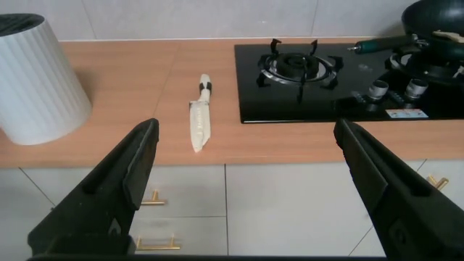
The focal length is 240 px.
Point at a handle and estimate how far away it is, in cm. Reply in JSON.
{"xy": [373, 46], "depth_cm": 54.6}
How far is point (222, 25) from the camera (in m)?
0.796
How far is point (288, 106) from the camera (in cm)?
49.4
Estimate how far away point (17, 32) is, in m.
0.360
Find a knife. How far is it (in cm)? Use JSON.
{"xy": [200, 126], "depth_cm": 43.5}
